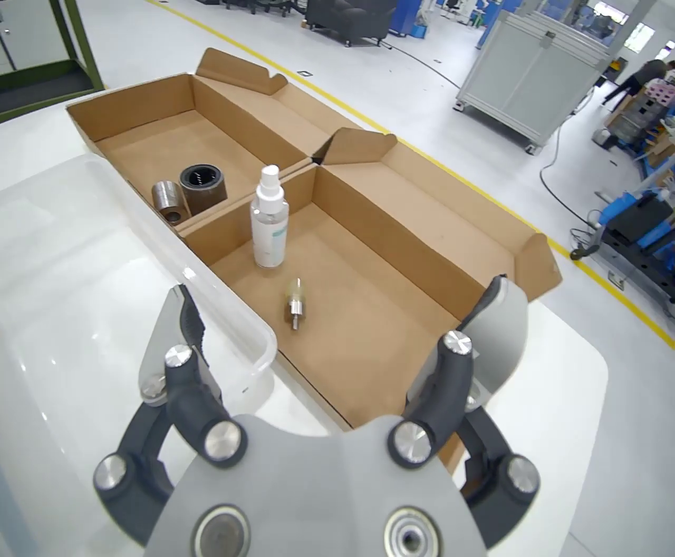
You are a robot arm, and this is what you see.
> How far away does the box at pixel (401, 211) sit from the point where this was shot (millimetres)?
350 millimetres
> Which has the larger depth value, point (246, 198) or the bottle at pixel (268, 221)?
point (246, 198)
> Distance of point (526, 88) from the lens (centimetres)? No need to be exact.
172 centimetres
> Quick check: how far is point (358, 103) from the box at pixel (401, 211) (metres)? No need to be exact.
1.90 metres
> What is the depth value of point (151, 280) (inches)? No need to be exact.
12 inches
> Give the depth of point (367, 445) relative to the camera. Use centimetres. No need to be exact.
6 centimetres
